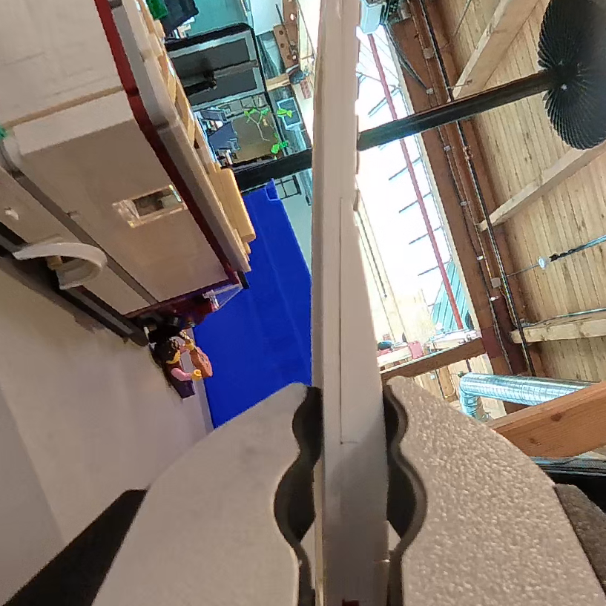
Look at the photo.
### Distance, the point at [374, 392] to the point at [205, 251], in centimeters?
About 13.9 centimeters.

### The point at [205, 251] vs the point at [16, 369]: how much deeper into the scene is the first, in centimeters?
About 6.3 centimeters.

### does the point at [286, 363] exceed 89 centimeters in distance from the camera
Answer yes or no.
No.

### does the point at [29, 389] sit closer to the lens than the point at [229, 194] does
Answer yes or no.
Yes.

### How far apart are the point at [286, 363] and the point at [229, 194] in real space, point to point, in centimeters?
About 17.5 centimeters.

